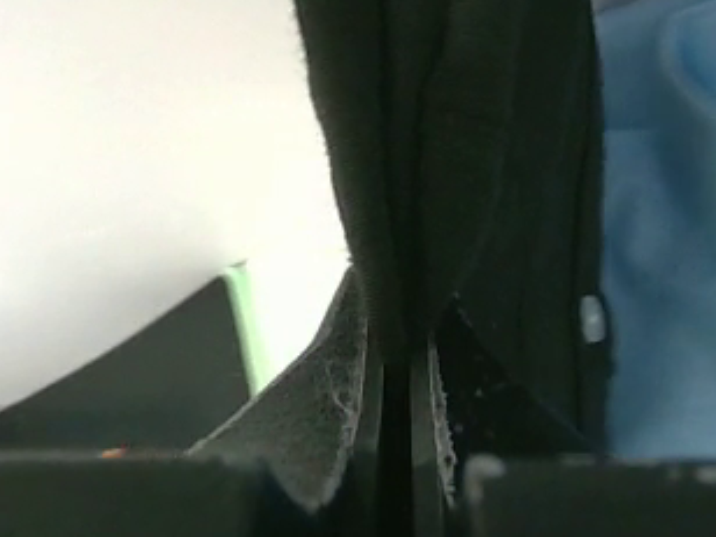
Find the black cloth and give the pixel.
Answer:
(454, 22)

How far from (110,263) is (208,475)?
497mm

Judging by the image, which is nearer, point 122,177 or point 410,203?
point 410,203

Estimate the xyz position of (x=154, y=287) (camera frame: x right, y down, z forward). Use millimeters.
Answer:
(-123, 10, 569)

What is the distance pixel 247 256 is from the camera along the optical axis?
55.5cm

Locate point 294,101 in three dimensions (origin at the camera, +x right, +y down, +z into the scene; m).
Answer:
(-0.027, -0.073, 0.391)

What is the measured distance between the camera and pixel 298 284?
52.5 cm

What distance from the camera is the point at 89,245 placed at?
1.585 feet

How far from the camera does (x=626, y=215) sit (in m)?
0.34

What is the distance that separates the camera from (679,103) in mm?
304

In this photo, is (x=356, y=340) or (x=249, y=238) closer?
(x=356, y=340)

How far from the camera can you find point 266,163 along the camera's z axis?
44.3 centimetres

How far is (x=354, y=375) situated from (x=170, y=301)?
1.686 feet

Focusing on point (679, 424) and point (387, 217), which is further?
point (679, 424)

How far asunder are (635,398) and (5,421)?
1.831ft

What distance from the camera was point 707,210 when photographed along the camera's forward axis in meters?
0.31

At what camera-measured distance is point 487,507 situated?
0.03 m

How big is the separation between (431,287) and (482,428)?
0.03m
